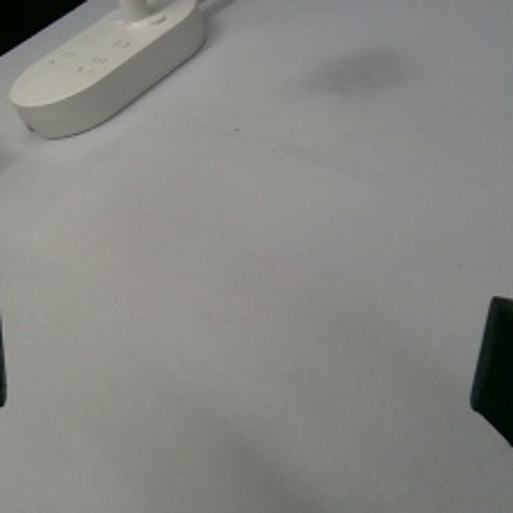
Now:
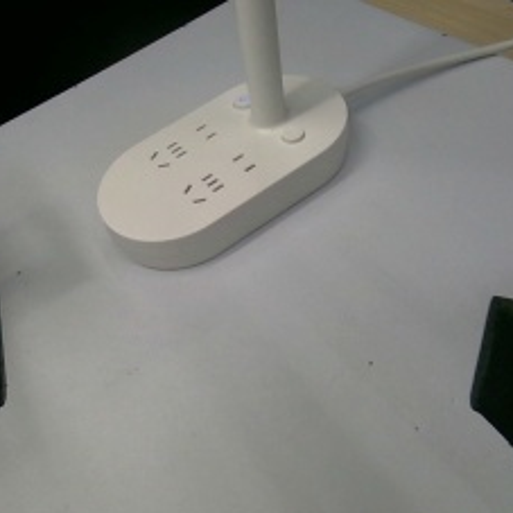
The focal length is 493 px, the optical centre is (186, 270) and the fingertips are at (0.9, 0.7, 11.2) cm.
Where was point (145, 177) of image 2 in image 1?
[46, 73]
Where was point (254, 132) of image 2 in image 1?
[128, 26]
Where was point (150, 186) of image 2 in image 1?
[49, 76]
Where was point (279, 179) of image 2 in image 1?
[150, 43]
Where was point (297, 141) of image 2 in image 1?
[160, 21]
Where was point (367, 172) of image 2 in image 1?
[224, 42]
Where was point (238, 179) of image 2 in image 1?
[118, 53]
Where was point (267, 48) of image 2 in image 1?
out of view
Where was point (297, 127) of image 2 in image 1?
[159, 15]
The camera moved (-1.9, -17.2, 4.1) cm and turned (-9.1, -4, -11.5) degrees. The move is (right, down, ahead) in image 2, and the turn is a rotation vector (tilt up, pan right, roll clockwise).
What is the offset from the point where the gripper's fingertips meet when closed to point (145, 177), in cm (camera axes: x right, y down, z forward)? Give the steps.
In image 1: (46, 73)
Lens distortion: small
Corrected for the turn = (46, 73) rotated by (9.1, 4, 11.5) degrees = (125, -44)
Parallax in y = -44 - 177 = -221 px
Pixels from centre = -44 - 270 = -314 px
Depth = (focal length × move down - pixels from centre × move ahead) / parallax = (493 × (-17.2) - (-314) × 4.1) / (-221) = (-8479.6 - (-1287.4)) / (-221) = -7192.2 / (-221) = 32.5 cm
Right of the camera = (x - centre x) × depth / focal length = (145 - 186) × 32.5 / 493 = -2.7 cm
Down from the camera = (y - centre y) × depth / focal length = (177 - 270) × 32.5 / 493 = -6.1 cm
Offset = (right, down, depth) - fingertips = (-2.7, -6.1, 32.5) - (0.9, 0.7, 11.2) = (-3.6, -6.8, 21.3) cm
If I closed now, would that point be between the fingertips? no
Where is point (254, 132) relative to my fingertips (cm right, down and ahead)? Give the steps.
In image 1: (128, 26)
Lens distortion: small
Corrected for the turn = (128, 26) rotated by (9.1, 4, 11.5) degrees = (221, -84)
Parallax in y = -84 - 132 = -216 px
Pixels from centre = -84 - 270 = -354 px
Depth = (focal length × move down - pixels from centre × move ahead) / parallax = (493 × (-17.2) - (-354) × 4.1) / (-216) = (-8479.6 - (-1451.4)) / (-216) = -7028.2 / (-216) = 32.5 cm
Right of the camera = (x - centre x) × depth / focal length = (254 - 186) × 32.5 / 493 = 4.5 cm
Down from the camera = (y - centre y) × depth / focal length = (132 - 270) × 32.5 / 493 = -9.1 cm
Offset = (right, down, depth) - fingertips = (4.5, -9.1, 32.5) - (0.9, 0.7, 11.2) = (3.6, -9.8, 21.3) cm
If I closed now, would that point be between the fingertips? no
